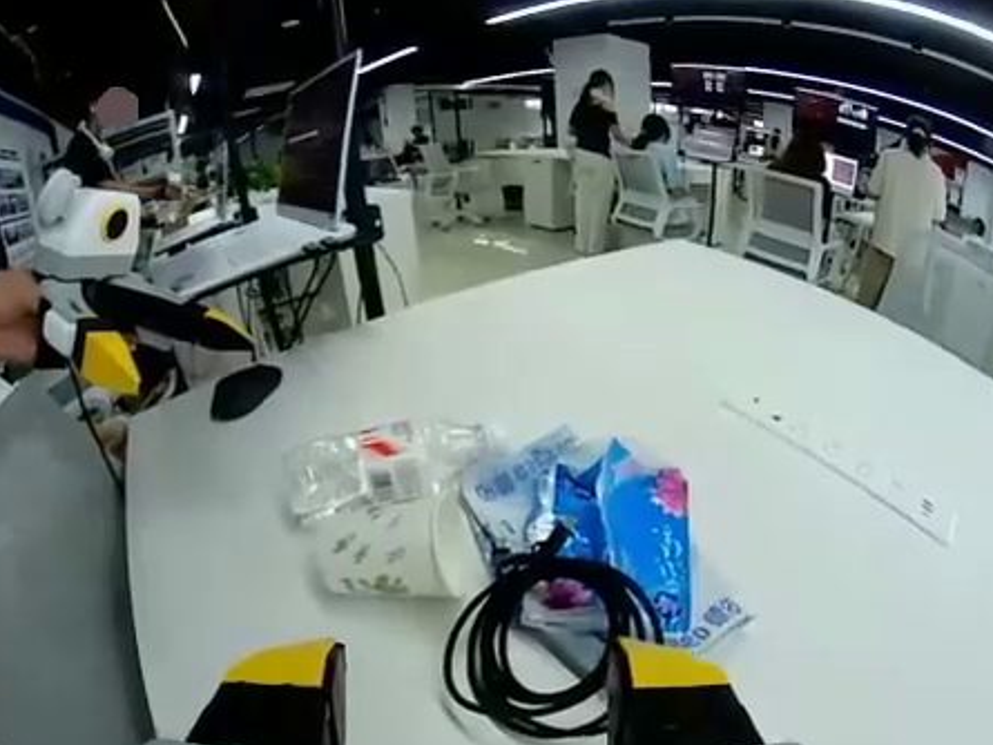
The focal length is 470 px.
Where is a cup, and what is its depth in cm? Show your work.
Location: (413, 547)
Opposite edges: (389, 505), (406, 597)
Span in the image = √((406 - 389)² + (597 - 505)²) = 94 px
Real span ≈ 5.6 cm
Depth = focal length · real span / span in the image = 470 · 5.6 / 94 = 28.0 cm
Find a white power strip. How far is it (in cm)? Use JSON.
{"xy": [840, 458], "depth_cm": 35.9}
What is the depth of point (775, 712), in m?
0.20
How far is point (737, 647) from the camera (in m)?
0.24
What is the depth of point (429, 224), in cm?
454.3
